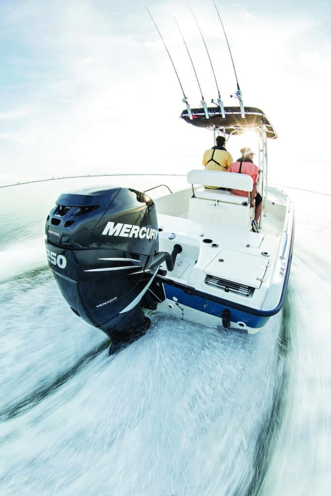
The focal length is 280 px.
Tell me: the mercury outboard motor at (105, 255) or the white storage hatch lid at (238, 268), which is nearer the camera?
That would be the mercury outboard motor.

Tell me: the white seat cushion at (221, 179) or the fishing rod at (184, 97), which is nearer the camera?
That would be the white seat cushion.

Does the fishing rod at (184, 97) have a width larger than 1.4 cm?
Yep.

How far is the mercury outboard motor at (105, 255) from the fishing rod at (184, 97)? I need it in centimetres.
My estimate is 354.3 cm.

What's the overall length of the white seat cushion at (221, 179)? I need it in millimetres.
I'd say 875 mm.

